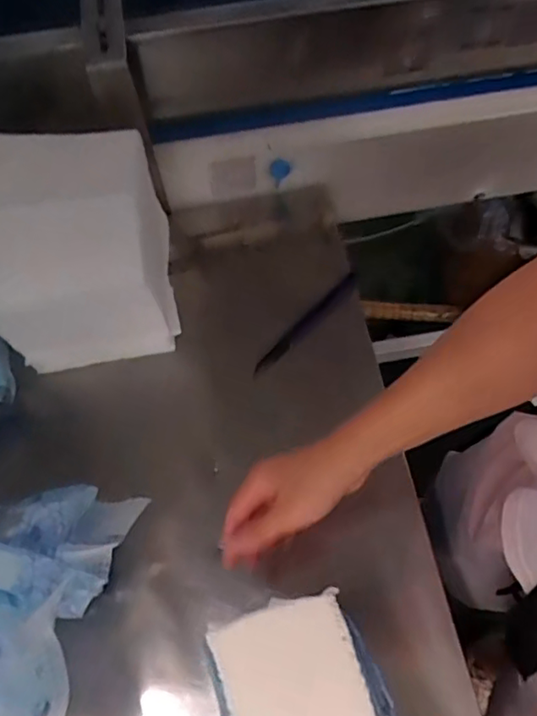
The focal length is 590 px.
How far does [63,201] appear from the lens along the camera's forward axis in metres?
0.50

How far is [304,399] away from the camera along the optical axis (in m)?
0.60

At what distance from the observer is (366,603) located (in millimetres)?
683

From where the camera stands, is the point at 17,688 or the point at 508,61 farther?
the point at 508,61

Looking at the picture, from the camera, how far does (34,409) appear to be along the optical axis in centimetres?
66.6

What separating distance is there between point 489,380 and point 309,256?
0.39 metres

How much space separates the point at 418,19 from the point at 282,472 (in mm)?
477

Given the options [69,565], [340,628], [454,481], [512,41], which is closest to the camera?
[340,628]

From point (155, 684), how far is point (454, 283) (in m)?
1.11

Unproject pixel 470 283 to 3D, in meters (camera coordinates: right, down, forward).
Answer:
(0.481, -0.176, 1.384)

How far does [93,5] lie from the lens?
0.54 m

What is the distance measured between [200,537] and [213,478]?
58 millimetres

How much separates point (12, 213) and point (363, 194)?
1.405 feet

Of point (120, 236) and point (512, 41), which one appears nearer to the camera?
point (120, 236)

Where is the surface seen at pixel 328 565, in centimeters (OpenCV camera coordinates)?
(7.4, 25.4, 73.3)

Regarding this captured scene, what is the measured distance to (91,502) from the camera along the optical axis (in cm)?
52.7

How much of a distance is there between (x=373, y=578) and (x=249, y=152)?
1.648 feet

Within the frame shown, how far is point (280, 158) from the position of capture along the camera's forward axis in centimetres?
67.4

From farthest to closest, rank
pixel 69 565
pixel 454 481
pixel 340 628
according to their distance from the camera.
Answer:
pixel 454 481
pixel 69 565
pixel 340 628

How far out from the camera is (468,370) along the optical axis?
375mm

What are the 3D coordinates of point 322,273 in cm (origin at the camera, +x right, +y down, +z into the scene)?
(6.9, -10.7, 74.3)

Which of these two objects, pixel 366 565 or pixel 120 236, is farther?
pixel 366 565

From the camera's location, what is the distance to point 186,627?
538mm
